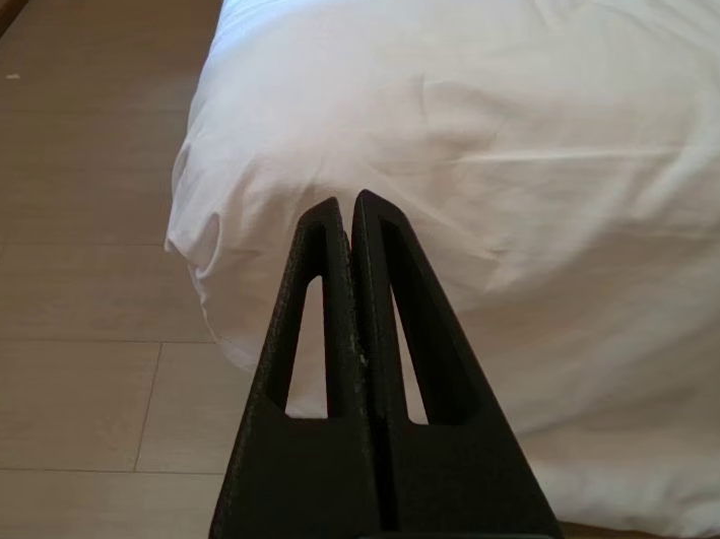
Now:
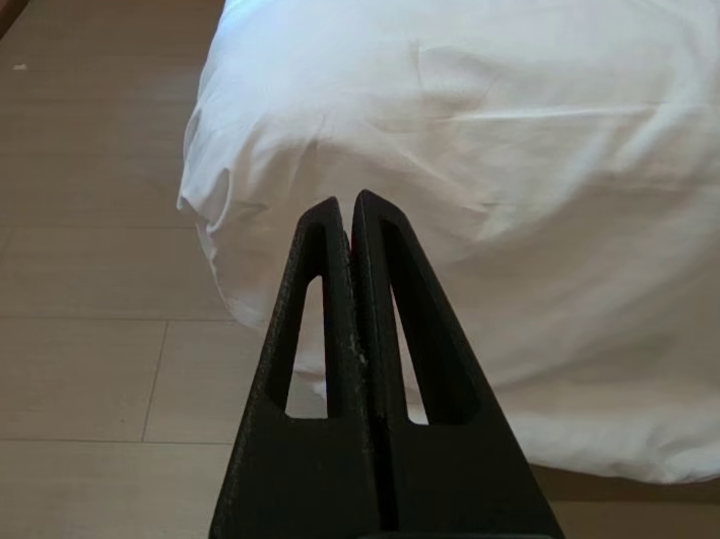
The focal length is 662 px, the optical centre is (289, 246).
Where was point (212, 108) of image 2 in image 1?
[202, 144]
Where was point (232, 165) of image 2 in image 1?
[222, 210]
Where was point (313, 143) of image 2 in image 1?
[310, 187]
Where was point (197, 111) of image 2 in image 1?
[186, 145]
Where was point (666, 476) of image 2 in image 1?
[685, 530]
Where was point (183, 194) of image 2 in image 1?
[170, 237]
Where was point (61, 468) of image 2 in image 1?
[50, 499]
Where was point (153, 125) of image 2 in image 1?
[148, 137]
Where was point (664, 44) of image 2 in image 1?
[688, 79]
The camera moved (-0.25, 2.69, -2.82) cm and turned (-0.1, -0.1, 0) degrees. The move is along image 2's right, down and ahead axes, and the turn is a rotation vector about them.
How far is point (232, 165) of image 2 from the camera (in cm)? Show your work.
Same point in image 1: (222, 210)
Lens distortion: small
Corrected for the turn = (222, 210) rotated by (0.1, 0.1, 0) degrees = (223, 209)
Shift in y = 209 − 165 = 44 px
Pixels from centre = 209 − 246 = -37 px
Depth = (focal length × move down − pixels from centre × move ahead) ÷ shift = (662 × 2.69 − (-37) × (-2.82)) ÷ 44 = (1780.78 − 104.34) ÷ 44 = 1676.44 ÷ 44 = 38.1 cm
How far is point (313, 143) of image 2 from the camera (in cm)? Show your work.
Same point in image 1: (310, 187)
Lens distortion: small
Corrected for the turn = (310, 187) rotated by (0.1, 0.1, 0) degrees = (311, 186)
Shift in y = 186 − 143 = 43 px
Pixels from centre = 186 − 246 = -60 px
Depth = (focal length × move down − pixels from centre × move ahead) ÷ shift = (662 × 2.69 − (-60) × (-2.82)) ÷ 43 = (1780.78 − 169.2) ÷ 43 = 1611.58 ÷ 43 = 37.5 cm
